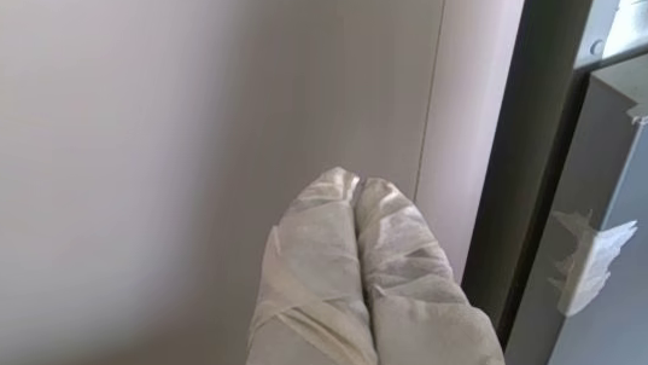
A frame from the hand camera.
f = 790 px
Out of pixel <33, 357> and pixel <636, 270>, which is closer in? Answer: pixel <33, 357>
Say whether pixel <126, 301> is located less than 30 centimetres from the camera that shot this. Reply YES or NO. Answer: NO
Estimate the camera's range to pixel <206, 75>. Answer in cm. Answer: 42.5 centimetres
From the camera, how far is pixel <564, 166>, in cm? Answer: 60.1 centimetres
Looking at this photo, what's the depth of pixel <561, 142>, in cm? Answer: 59.7 centimetres
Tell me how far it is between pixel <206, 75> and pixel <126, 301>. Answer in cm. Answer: 15.9 centimetres
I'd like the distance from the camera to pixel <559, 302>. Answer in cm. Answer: 64.1 centimetres
